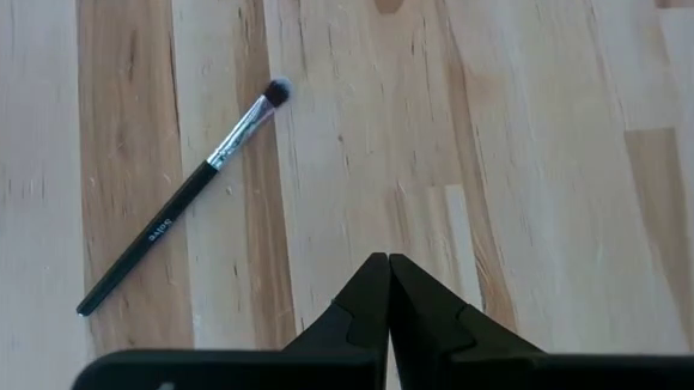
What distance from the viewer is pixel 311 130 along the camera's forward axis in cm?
19.0

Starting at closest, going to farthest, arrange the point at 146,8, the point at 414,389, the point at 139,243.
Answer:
the point at 414,389, the point at 139,243, the point at 146,8

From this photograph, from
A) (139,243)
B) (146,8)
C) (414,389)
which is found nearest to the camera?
(414,389)

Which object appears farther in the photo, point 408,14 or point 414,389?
point 408,14

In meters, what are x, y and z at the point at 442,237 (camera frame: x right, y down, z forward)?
(0.046, 0.021, 0.186)

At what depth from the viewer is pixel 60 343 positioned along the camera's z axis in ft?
0.541

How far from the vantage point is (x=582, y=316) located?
7.23 inches

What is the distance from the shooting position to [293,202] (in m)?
0.183

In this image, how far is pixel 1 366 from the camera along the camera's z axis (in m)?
0.162

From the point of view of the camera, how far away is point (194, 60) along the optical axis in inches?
7.55

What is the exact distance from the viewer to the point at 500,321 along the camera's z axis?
0.592 ft

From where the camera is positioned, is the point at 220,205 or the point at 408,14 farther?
the point at 408,14

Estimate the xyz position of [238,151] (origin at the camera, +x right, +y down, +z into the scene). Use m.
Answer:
(-0.051, -0.021, 0.186)

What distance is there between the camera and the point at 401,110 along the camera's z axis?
7.71 inches

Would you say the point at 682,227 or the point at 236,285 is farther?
the point at 682,227

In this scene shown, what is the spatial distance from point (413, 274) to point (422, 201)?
0.103 m

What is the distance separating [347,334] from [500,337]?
0.081 ft

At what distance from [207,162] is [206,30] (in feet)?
0.223

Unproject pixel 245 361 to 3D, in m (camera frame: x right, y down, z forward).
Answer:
(-0.009, 0.015, 0.034)

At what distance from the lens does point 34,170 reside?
0.177 metres

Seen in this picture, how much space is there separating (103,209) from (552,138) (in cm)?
22.1

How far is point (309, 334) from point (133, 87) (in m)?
0.174
